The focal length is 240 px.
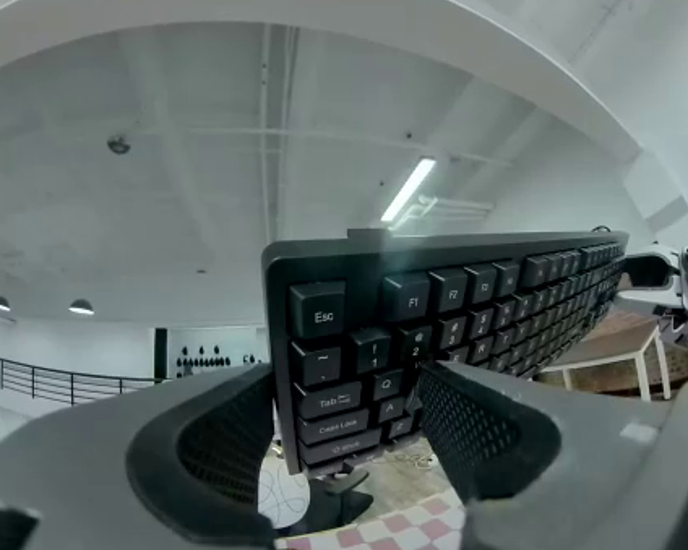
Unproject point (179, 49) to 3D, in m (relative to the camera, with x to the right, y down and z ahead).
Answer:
(-1.473, -1.904, 1.396)

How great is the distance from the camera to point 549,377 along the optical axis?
2.79 m

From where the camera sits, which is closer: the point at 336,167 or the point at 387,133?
the point at 387,133

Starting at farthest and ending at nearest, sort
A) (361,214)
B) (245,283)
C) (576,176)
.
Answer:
(245,283), (361,214), (576,176)

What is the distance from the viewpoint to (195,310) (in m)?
5.60

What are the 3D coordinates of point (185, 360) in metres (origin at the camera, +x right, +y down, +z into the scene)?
(-4.434, 2.519, 6.291)

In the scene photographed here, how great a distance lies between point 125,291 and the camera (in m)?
4.59

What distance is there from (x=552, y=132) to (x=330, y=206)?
11.161 feet

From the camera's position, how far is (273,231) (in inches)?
171.59

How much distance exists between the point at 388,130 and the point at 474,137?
1190 millimetres

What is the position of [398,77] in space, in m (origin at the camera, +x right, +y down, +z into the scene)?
(0.546, -1.983, 1.989)

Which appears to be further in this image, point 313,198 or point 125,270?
point 125,270

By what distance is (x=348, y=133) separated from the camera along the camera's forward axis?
263.6cm

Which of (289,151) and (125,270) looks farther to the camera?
(125,270)

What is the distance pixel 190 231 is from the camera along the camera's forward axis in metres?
3.96

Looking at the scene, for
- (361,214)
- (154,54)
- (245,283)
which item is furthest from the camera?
(245,283)

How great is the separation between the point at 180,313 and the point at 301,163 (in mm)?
4944

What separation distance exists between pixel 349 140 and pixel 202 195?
2293 mm

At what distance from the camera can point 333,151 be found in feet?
9.27

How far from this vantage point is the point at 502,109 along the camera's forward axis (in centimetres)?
227.4

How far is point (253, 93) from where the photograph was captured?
1.98 metres

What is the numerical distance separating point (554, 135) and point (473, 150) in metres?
1.11

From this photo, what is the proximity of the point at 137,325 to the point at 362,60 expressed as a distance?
7346 millimetres
